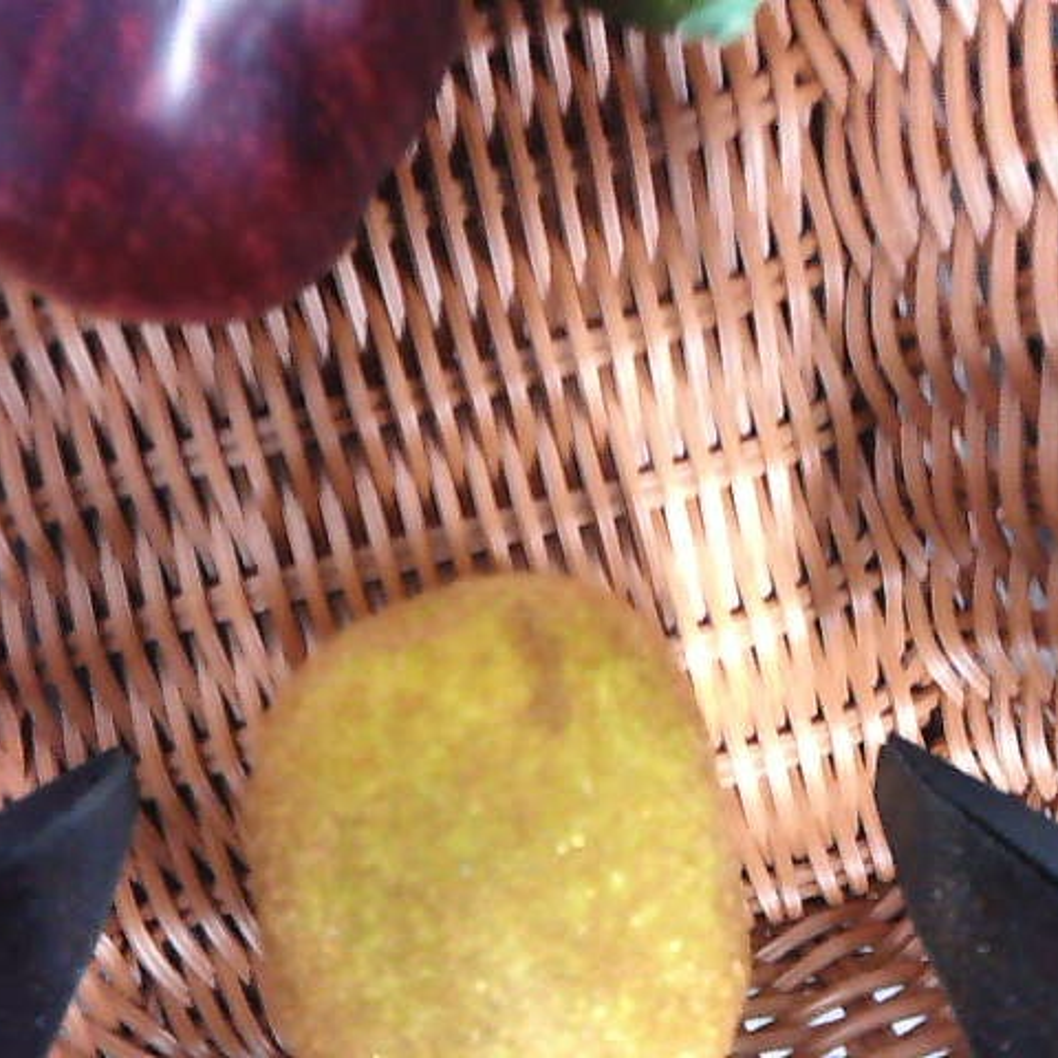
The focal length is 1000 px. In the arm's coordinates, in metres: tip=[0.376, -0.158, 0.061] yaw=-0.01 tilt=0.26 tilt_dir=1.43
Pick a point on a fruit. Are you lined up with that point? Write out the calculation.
Fruit: pixel (494, 827)
Where the gripper would land: (518, 769)
Error right in the image ≈ -0.003 m
Error up in the image ≈ 0.000 m
Image right, in the arm's axes = (cos(yaw), sin(yaw)) = (cos(-0.01), sin(-0.01)) = (1.000, -0.010)
Image up, in the arm's axes = (-sin(yaw), cos(yaw)) = (0.010, 1.000)
Move = error right × image right + error up × image up = -0.003 × (1.000, -0.010) + 0.000 × (0.010, 1.000) = (-0.003, 0.000) m
New position = tip + move = (0.376, -0.158) + (-0.003, 0.000) = (0.373, -0.158) m
Length of the move = √((-0.003)² + 0.000²) = 0.003 m
Lined up (within 0.02 m)? 0.003 < 0.02, so yes
